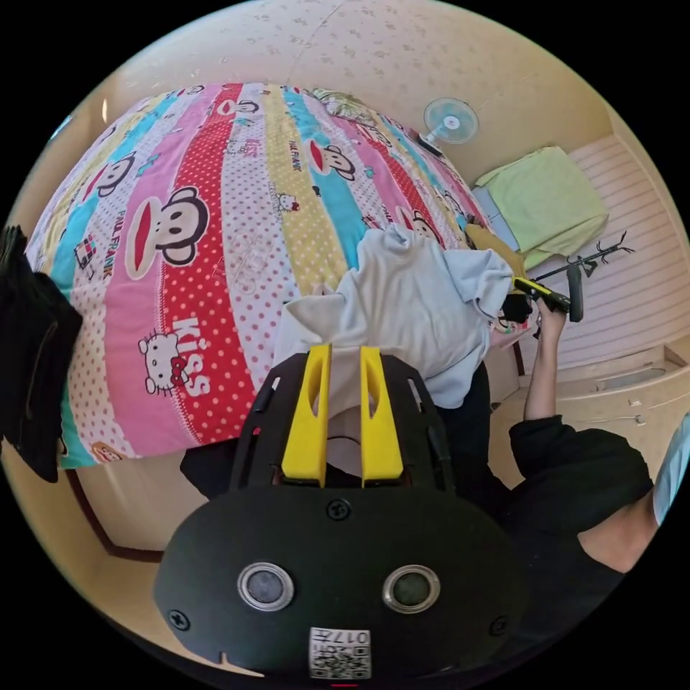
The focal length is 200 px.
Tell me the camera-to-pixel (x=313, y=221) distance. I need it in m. Roughly 0.34 metres
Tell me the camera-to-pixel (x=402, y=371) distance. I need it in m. Roughly 0.10 metres
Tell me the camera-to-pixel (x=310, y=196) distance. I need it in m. Roughly 0.36 metres
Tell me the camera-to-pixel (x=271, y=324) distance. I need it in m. Roughly 0.27 metres
